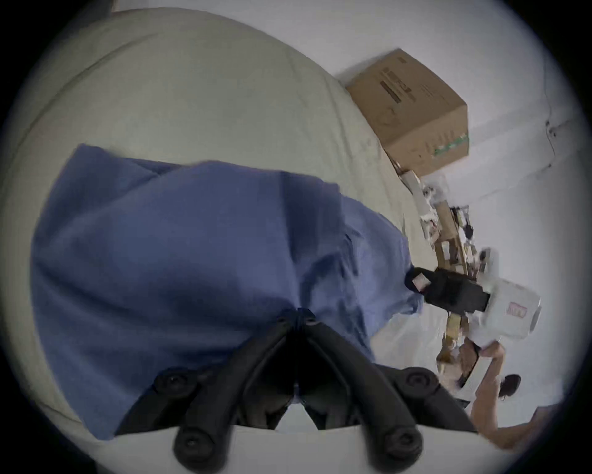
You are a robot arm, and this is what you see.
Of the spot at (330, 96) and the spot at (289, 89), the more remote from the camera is the spot at (330, 96).
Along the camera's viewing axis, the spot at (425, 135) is 22.8 inches out.
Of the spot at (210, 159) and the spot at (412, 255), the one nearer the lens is the spot at (210, 159).
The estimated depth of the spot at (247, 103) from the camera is 6.8 inches.
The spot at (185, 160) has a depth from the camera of 4.3 inches.
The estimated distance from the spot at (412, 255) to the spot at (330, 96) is 21.3 inches.
